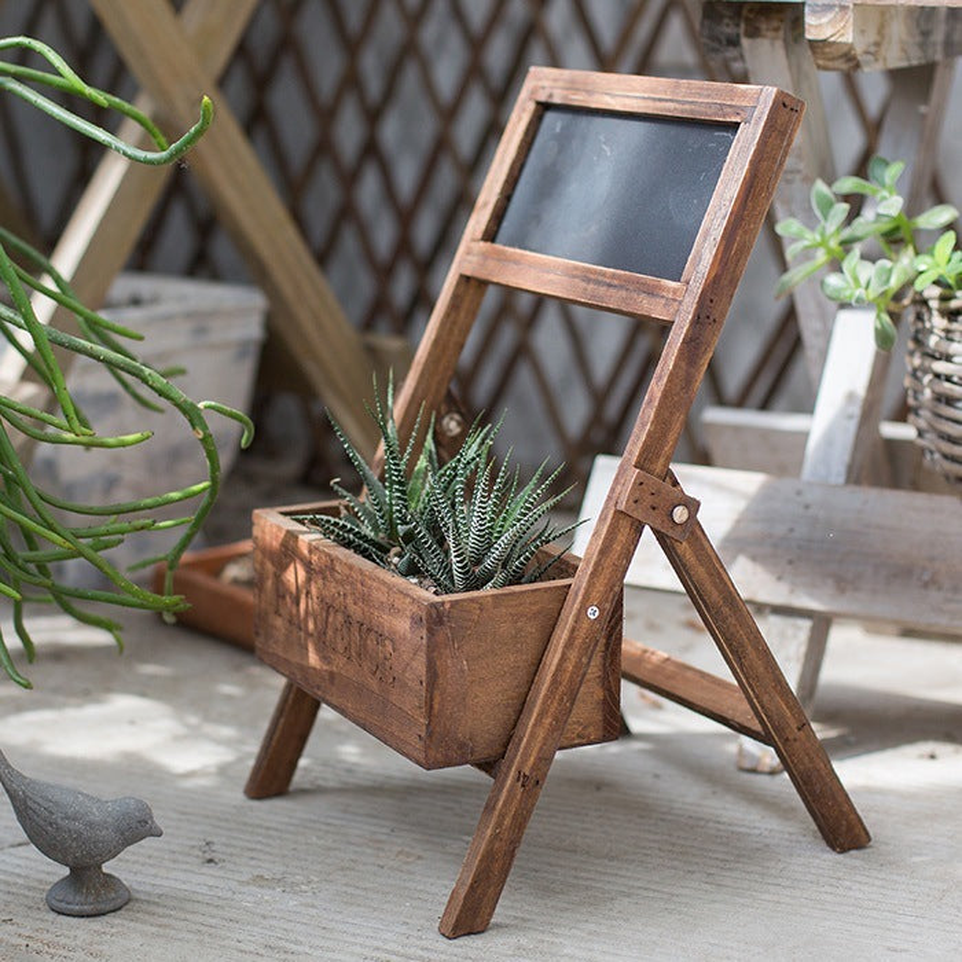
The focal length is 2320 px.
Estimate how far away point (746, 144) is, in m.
1.03
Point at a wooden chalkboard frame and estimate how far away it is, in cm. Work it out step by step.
Pixel: (631, 480)
Opposite edges: (480, 926), (652, 81)
Size in the image = √((652 - 480)² + (926 - 81)²) = 862 px
Real size ≈ 38.8 cm
Depth = focal length × real size / size in the image = 2320 × 38.8 / 862 = 104.4 cm
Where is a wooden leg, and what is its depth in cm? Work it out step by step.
Pixel: (766, 689)
Opposite edges: (656, 532), (854, 845)
Size in the image = √((854 - 656)² + (845 - 532)²) = 370 px
Real size ≈ 17.3 cm
Depth = focal length × real size / size in the image = 2320 × 17.3 / 370 = 108.5 cm
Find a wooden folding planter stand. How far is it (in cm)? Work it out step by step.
Pixel: (624, 253)
Opposite edges: (445, 933), (672, 81)
Size in the image = √((672 - 445)² + (933 - 81)²) = 882 px
Real size ≈ 40.2 cm
Depth = focal length × real size / size in the image = 2320 × 40.2 / 882 = 105.7 cm
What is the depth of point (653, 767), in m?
1.25
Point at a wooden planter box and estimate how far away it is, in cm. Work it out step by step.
Pixel: (417, 649)
Opposite edges: (254, 594), (620, 718)
Size in the image = √((620 - 254)² + (718 - 594)²) = 386 px
Real size ≈ 17.2 cm
Depth = focal length × real size / size in the image = 2320 × 17.2 / 386 = 103.4 cm
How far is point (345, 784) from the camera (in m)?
1.22
